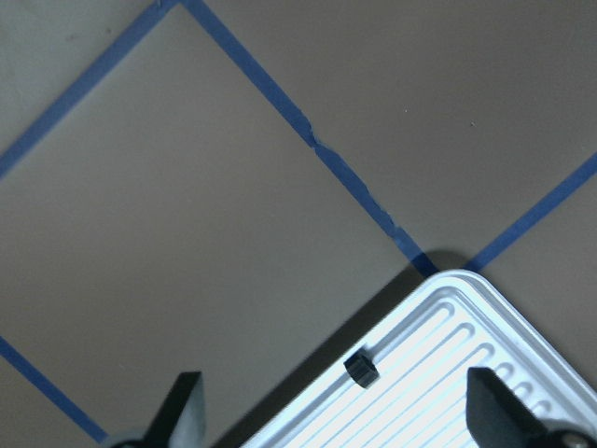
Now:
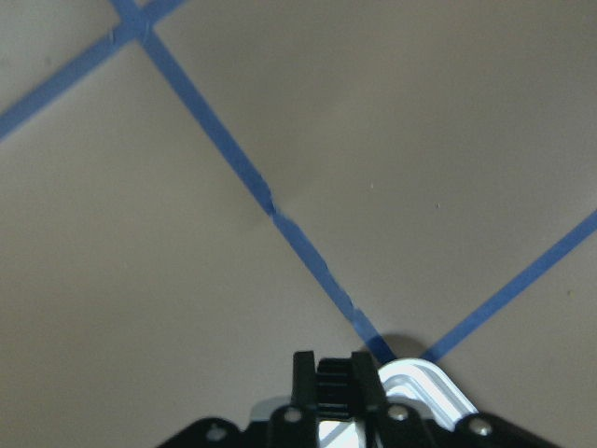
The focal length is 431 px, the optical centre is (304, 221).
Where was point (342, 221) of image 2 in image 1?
[378, 146]
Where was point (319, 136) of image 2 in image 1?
[350, 68]
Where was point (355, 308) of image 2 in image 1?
[396, 226]
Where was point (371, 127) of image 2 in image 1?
[399, 53]
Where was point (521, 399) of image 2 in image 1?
[567, 305]
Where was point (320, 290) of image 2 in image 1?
[363, 212]
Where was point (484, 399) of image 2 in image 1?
[529, 305]
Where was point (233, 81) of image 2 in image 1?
[267, 26]
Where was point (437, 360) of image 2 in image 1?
[480, 270]
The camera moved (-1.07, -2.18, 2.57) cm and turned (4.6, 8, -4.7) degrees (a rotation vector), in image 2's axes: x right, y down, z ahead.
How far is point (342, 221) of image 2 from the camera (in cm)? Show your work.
Same point in image 1: (378, 146)
Lens distortion: small
With the camera's turn undone = (378, 146) rotated by (-4.6, -8, 4.7) degrees = (321, 186)
Parallax in y = 186 - 221 = -35 px
Pixels from centre = 186 - 221 = -35 px
Depth = (focal length × move down - pixels from centre × move ahead) / parallax = (431 × (-2.18) - (-35) × 2.57) / (-35) = (-939.58 - (-89.95)) / (-35) = -849.63 / (-35) = 24.3 cm
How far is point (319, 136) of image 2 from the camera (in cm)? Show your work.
Same point in image 1: (350, 68)
Lens distortion: small
With the camera's turn undone = (350, 68) rotated by (-4.6, -8, 4.7) degrees = (300, 109)
Parallax in y = 109 - 136 = -27 px
Pixels from centre = 109 - 221 = -112 px
Depth = (focal length × move down - pixels from centre × move ahead) / parallax = (431 × (-2.18) - (-112) × 2.57) / (-27) = (-939.58 - (-287.84)) / (-27) = -651.74 / (-27) = 24.1 cm
